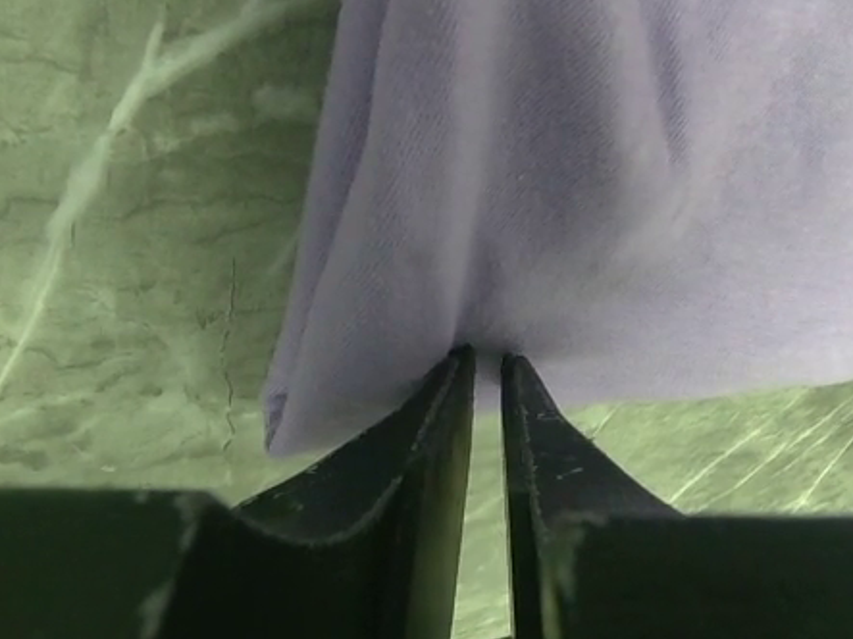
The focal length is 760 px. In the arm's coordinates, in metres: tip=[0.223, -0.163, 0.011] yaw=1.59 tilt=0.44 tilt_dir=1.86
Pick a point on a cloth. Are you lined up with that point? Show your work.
Cloth: at (715, 101)
Going straight down, the gripper lands at: (483, 367)
Offset right in the picture ≈ 0.035 m
Offset up in the picture ≈ 0.057 m
Picture right, in the arm's axes = (cos(yaw), sin(yaw)) = (cos(1.59), sin(1.59)) = (-0.019, 1.000)
Picture up, in the arm's axes = (-sin(yaw), cos(yaw)) = (-1.000, -0.019)
Move = offset right · picture right + offset up · picture up = 0.035 · (-0.019, 1.000) + 0.057 · (-1.000, -0.019) = (-0.058, 0.034) m
New position = tip + move = (0.223, -0.163) + (-0.058, 0.034) = (0.165, -0.129) m
Distance to move = √((-0.058)² + 0.034²) = 0.067 m
Lined up (within 0.02 m)? 0.067 ≥ 0.02, so no
